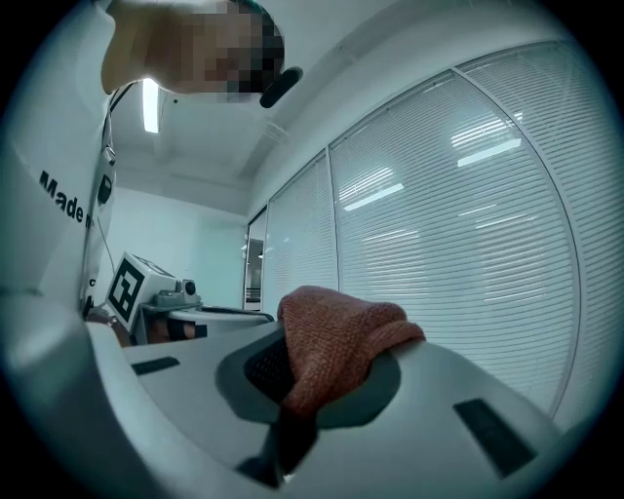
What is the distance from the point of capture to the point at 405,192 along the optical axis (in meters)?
0.515

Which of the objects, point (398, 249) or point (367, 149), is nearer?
point (398, 249)

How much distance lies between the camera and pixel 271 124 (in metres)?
1.284

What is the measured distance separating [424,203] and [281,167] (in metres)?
1.371

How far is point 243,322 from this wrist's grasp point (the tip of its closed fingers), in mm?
64

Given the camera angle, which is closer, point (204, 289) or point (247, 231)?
point (204, 289)

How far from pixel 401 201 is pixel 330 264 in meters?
0.468

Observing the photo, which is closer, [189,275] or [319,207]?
[319,207]

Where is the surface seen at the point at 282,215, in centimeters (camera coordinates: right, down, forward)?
(-26.7, -27.8, 127.3)

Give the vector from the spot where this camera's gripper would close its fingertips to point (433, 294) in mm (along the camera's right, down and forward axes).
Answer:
(417, 109, 297)

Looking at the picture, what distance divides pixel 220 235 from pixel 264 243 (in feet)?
2.859

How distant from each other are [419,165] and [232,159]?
241.7 cm

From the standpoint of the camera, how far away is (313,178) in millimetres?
1009

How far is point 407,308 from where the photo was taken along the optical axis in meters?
0.467

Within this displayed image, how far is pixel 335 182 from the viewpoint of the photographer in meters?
0.829

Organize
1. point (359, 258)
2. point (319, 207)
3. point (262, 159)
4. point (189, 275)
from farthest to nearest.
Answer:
1. point (262, 159)
2. point (189, 275)
3. point (319, 207)
4. point (359, 258)

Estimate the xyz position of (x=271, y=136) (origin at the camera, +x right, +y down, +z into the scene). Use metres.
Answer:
(-0.495, -1.337, 1.504)

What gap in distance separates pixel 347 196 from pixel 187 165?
248.5 centimetres

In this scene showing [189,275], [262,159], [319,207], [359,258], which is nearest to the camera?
[359,258]

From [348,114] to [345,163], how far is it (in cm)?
38.1

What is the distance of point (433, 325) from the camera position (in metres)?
0.383

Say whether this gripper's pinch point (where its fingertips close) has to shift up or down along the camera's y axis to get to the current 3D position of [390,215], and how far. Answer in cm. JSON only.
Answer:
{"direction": "up", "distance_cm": 18.3}

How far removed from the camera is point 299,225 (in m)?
1.052

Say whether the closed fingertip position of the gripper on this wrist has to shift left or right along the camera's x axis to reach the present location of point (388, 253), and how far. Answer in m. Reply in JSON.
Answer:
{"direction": "right", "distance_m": 0.315}

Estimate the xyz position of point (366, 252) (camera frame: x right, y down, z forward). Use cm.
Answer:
(24.2, 2.6, 64.0)

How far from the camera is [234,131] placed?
1.478 meters

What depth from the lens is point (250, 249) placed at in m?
2.006
